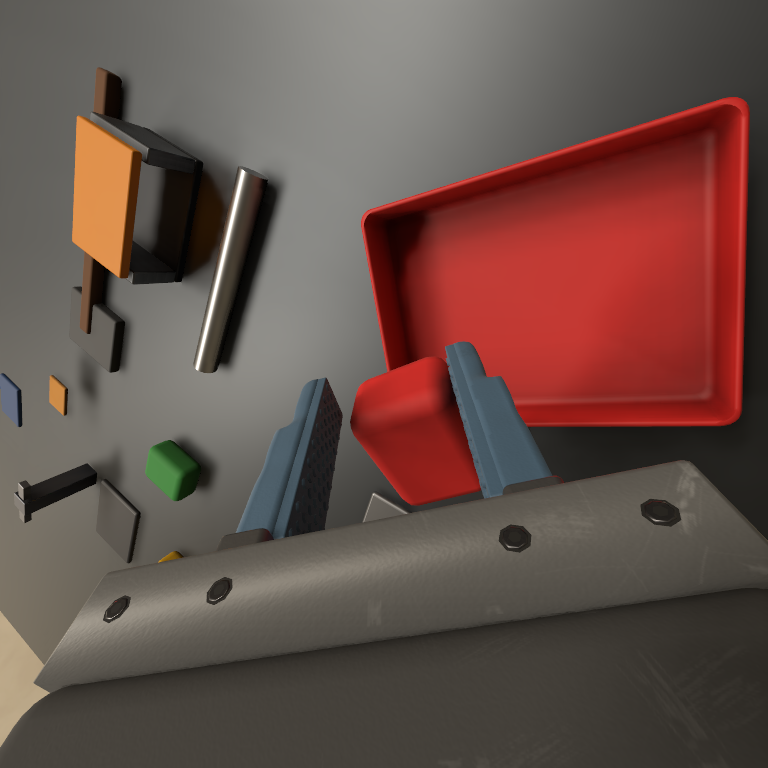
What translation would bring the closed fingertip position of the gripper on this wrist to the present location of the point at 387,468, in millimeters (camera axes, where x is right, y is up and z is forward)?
(-1, -37, 10)

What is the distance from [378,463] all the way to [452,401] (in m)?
0.043

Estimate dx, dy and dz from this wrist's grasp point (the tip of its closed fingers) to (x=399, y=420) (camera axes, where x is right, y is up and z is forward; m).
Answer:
(0.003, -0.015, -0.007)

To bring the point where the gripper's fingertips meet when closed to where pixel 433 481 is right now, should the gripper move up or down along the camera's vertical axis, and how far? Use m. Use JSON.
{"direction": "down", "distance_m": 0.043}

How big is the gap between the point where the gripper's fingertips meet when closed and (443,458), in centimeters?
3.8

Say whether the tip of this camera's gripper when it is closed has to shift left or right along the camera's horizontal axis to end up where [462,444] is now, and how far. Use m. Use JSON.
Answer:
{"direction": "right", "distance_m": 0.028}

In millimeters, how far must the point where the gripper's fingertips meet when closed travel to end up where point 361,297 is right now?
149

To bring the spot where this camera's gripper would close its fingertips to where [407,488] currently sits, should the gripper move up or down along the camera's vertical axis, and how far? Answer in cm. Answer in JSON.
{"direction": "down", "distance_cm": 4.7}

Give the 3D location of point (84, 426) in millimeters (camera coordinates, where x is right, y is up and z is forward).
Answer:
(-416, -59, 533)

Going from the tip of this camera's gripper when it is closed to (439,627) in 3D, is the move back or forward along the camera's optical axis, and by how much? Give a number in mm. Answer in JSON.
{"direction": "back", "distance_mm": 102}

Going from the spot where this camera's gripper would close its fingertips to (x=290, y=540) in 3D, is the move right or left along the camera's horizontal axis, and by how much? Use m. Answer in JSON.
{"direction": "left", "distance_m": 0.020}

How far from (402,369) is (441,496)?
6.0 cm

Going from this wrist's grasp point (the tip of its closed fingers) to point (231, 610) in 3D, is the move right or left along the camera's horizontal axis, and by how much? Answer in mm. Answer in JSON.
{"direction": "left", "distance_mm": 28}

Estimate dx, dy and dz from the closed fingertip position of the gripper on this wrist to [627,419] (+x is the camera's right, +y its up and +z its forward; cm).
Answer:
(12.6, -2.0, 4.8)

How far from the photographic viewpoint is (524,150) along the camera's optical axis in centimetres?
21.7

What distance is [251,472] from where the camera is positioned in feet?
1.315

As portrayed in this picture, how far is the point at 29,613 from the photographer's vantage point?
0.901 m

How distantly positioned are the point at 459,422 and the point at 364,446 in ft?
0.132

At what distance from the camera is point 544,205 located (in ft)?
0.713

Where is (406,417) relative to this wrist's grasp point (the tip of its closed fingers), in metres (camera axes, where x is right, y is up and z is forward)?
(0.006, -0.014, -0.008)
